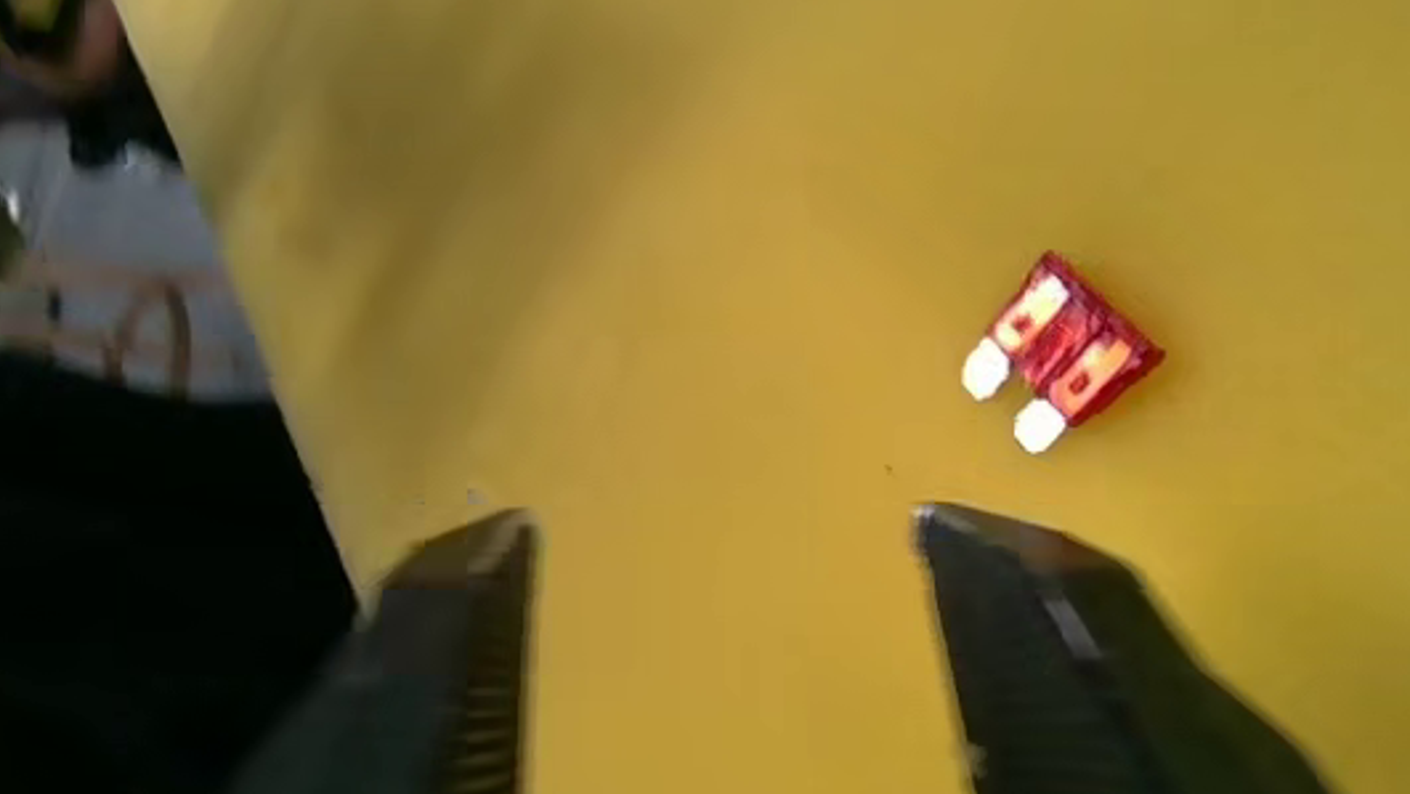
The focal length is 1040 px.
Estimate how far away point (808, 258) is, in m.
0.16
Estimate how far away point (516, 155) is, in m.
0.21
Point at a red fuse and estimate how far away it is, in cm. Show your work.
Position in the image: (1058, 335)
Edges: (1001, 313), (1102, 407)
Apparent size = sqrt((1102 - 1001)^2 + (407 - 313)^2) = 138 px
True size ≈ 1.7 cm
Distance from the camera = focal length * true size / apparent size = 1040 * 1.7 / 138 = 12.8 cm
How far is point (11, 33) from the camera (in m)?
0.18
